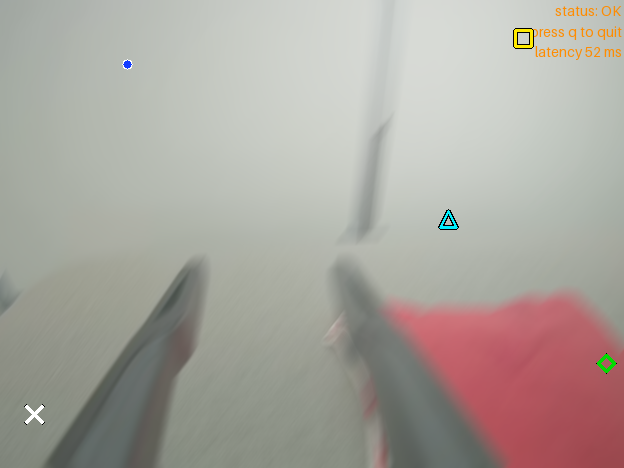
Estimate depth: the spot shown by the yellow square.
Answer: About 0.728 m.
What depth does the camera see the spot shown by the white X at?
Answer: About 0.209 m.
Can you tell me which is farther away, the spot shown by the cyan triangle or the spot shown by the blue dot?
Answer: The spot shown by the cyan triangle.
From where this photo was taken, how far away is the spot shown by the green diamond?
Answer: About 0.238 m.
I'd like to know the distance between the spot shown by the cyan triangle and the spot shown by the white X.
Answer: About 0.914 m.
